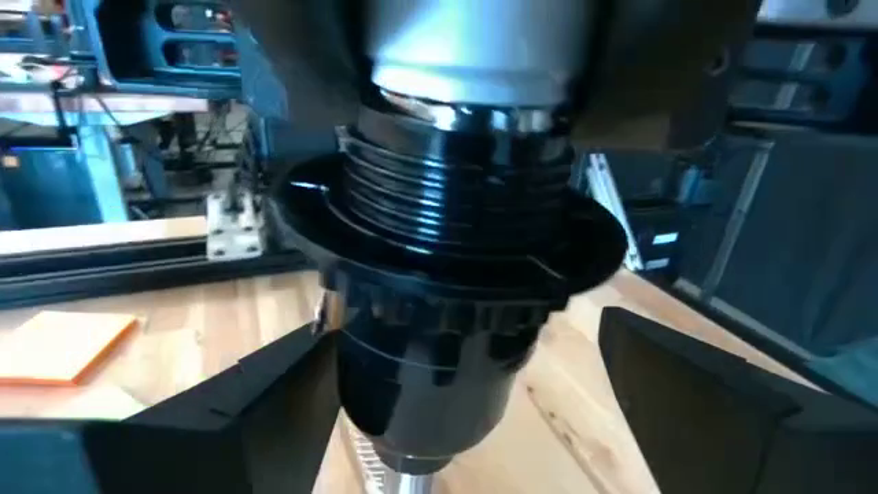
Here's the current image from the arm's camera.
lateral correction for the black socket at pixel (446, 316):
Left: 9 mm.
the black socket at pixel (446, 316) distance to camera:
71 mm.
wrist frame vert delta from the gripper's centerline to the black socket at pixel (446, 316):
Up: 21 mm.
